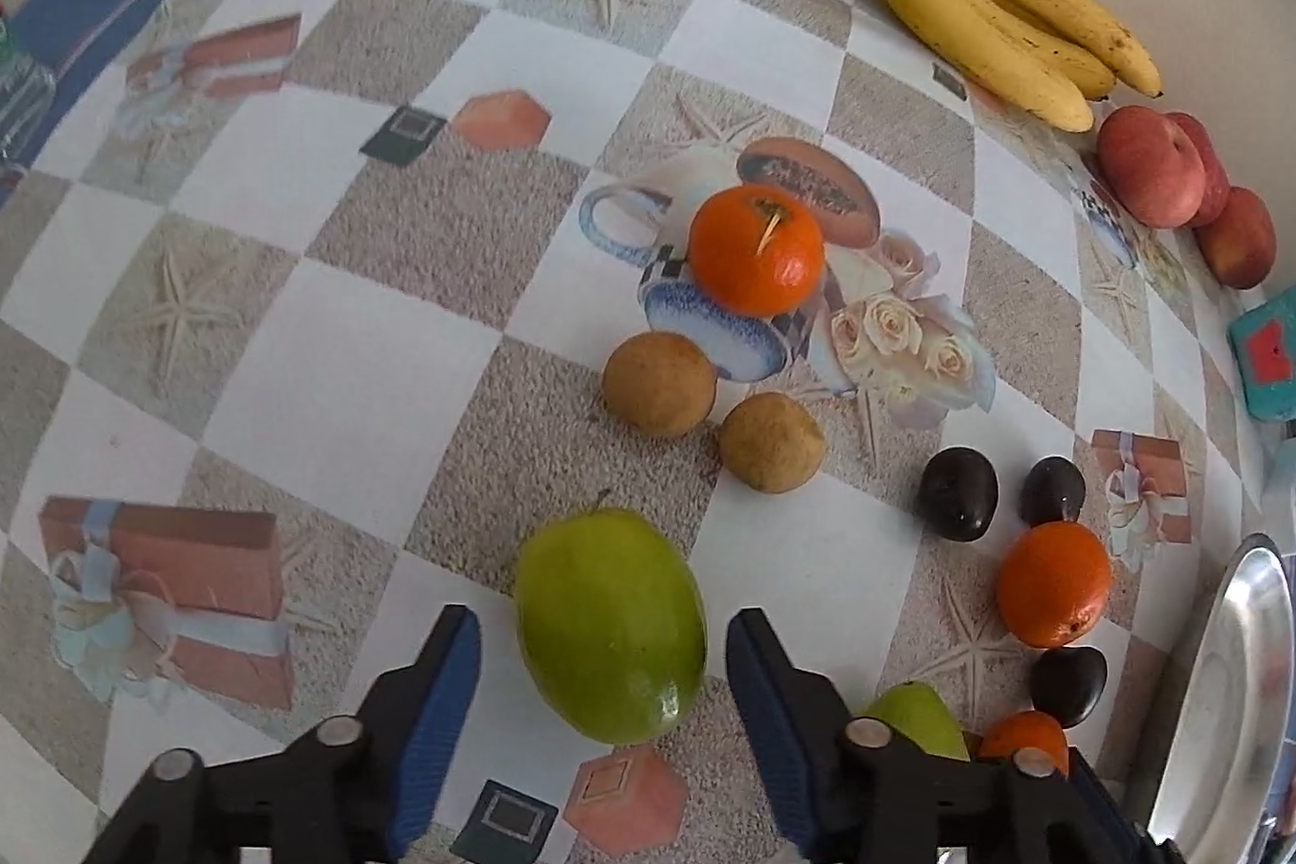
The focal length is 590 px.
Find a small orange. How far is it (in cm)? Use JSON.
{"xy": [755, 245], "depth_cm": 13.1}
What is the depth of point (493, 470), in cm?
14.3
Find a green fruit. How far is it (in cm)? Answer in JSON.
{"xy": [611, 611], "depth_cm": 10.5}
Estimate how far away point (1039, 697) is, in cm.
14.0
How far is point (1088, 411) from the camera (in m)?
0.172
